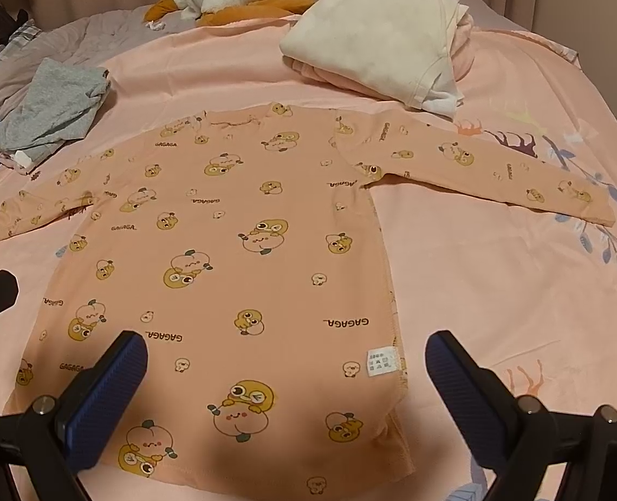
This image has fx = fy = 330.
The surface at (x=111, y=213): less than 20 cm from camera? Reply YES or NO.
NO
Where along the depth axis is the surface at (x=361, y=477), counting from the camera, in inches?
Approximately 7.3 in.
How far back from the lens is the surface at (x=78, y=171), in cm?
It's 43.5 cm away.
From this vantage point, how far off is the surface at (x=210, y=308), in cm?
It's 27.7 cm away.
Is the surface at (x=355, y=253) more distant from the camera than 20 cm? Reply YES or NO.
YES
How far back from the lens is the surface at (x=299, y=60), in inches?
The camera is 19.3 in from the surface at (x=299, y=60).
